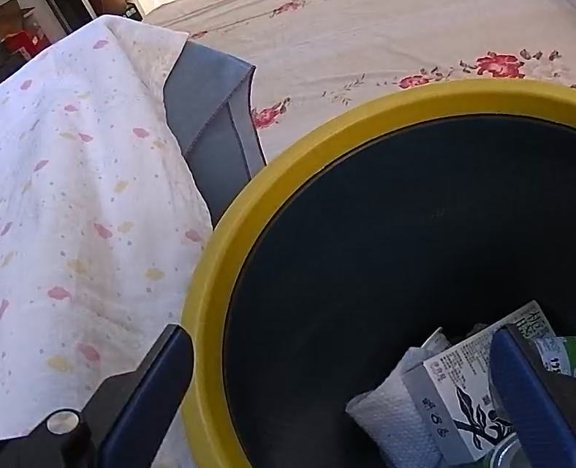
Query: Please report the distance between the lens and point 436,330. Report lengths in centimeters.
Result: 30.9 cm
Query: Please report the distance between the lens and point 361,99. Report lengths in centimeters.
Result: 101.2 cm
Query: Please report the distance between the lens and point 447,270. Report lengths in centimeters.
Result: 27.6 cm
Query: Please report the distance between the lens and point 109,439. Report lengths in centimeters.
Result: 7.4 cm
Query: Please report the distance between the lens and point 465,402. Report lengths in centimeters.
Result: 24.2 cm
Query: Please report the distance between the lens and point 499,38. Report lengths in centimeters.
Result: 98.9 cm
